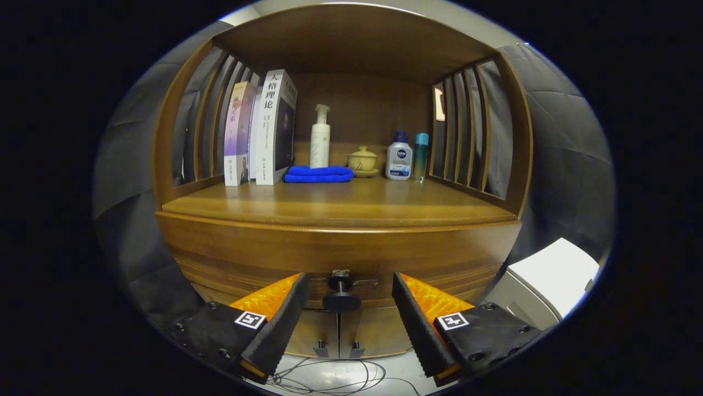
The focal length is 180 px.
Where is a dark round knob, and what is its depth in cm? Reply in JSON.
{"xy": [341, 300], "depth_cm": 13.3}
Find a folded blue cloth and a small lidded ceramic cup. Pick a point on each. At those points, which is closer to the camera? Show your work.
Folded blue cloth: pixel (318, 174), depth ≈ 33.3 cm
Small lidded ceramic cup: pixel (362, 161), depth ≈ 39.5 cm
Compare the depths: 33.3 < 39.5
Closer to the camera: folded blue cloth
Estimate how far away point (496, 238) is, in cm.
18.1
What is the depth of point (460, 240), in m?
0.173
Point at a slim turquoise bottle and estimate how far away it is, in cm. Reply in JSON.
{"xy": [420, 155], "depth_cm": 41.4}
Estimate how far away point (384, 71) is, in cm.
37.2
